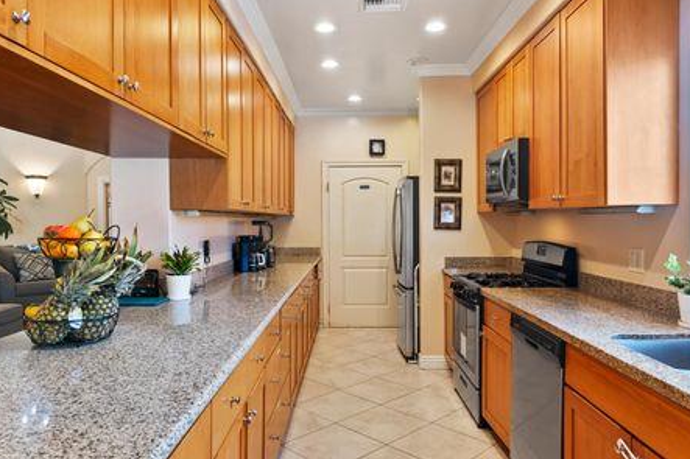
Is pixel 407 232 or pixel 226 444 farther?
pixel 407 232

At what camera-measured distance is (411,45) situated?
3568 millimetres

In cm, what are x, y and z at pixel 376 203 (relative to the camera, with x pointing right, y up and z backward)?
(39, 34, -562)

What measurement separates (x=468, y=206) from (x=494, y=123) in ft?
2.61

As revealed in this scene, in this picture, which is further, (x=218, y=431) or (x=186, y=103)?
(x=186, y=103)

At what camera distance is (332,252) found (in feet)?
18.5

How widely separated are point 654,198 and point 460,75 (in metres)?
2.45

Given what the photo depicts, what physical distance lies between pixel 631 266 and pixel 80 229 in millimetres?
2484

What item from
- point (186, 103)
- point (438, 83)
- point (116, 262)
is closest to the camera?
point (116, 262)

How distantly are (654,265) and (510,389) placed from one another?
0.96 m

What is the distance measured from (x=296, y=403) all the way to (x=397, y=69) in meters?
2.98

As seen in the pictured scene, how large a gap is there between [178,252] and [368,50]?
7.47 ft

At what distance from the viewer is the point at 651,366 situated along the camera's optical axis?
131 centimetres

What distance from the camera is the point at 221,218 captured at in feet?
12.2

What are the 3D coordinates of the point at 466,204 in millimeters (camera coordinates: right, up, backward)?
(1103, 229, -4058)

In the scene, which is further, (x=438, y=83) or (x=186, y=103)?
(x=438, y=83)

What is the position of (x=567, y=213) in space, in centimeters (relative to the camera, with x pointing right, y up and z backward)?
(149, 11, -298)

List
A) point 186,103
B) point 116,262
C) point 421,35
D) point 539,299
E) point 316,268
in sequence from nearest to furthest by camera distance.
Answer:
point 116,262
point 186,103
point 539,299
point 421,35
point 316,268

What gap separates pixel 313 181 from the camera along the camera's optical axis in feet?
18.5

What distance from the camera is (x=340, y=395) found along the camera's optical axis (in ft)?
11.4

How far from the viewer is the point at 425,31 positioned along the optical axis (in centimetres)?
331

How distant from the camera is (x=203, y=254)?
10.1 ft

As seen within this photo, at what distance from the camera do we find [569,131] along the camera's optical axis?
2376 millimetres
